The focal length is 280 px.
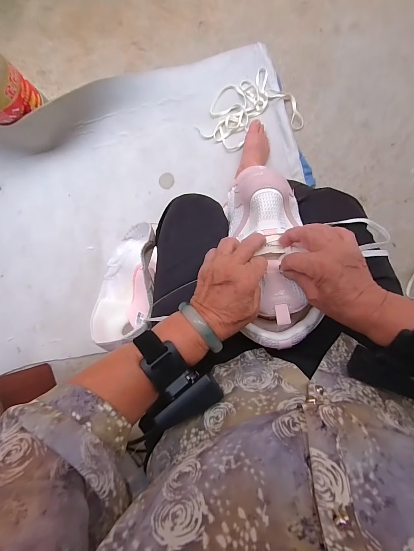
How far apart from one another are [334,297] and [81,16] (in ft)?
3.850

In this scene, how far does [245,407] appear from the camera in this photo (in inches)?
10.90

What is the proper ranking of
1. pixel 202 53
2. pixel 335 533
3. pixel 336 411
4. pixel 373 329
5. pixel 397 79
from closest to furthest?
pixel 335 533
pixel 336 411
pixel 373 329
pixel 397 79
pixel 202 53

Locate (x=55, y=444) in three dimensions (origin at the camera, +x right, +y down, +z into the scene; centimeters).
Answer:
(-11.2, 12.5, 20.6)

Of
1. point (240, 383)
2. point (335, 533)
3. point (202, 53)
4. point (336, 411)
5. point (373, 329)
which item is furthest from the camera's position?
point (202, 53)

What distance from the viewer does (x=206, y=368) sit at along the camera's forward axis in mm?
343

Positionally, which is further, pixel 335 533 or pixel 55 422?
pixel 55 422

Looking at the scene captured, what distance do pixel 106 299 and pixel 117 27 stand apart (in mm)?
908

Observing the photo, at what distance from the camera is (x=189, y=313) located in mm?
295

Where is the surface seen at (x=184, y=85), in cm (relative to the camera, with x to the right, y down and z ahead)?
(-6.5, -55.7, 81.8)

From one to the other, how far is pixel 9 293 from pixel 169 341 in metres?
0.792

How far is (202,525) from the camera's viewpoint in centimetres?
16.5

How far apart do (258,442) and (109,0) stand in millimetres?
1252

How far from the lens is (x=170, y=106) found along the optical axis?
828mm

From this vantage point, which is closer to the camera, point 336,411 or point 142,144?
point 336,411

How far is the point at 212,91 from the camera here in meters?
0.808

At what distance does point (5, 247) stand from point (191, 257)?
0.778 meters

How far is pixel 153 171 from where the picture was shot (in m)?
0.827

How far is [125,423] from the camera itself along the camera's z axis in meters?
0.248

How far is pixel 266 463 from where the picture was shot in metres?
0.185

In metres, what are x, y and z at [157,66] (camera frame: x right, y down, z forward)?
(-0.156, -0.654, 0.873)

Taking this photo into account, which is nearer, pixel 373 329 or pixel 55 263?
pixel 373 329

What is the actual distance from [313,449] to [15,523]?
0.195 m
